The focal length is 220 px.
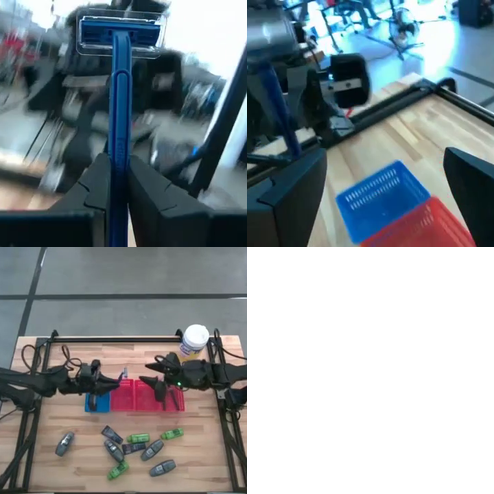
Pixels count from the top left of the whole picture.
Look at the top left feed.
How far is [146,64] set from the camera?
0.217 metres

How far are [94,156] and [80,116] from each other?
0.114 m

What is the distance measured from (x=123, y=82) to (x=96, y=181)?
4.8 cm

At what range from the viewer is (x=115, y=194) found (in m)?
0.092

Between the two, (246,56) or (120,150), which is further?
(246,56)

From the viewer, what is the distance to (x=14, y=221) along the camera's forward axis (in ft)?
0.108

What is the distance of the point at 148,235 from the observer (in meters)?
0.069

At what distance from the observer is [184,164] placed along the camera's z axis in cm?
62.3

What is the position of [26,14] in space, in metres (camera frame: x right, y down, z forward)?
(-1.604, -1.802, 3.504)

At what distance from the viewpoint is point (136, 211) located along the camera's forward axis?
8.1 centimetres

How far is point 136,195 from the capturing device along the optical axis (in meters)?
0.080

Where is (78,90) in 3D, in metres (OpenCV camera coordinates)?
(-0.052, -0.038, 0.252)

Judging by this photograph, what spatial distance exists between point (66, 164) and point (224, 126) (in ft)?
1.400

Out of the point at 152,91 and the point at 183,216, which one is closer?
the point at 183,216

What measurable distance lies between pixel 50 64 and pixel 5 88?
4.058 metres

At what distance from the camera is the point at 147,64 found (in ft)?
0.714

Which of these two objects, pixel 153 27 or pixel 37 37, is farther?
pixel 37 37

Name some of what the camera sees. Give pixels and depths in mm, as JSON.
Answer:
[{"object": "blue razor", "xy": [120, 103], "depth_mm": 101}]
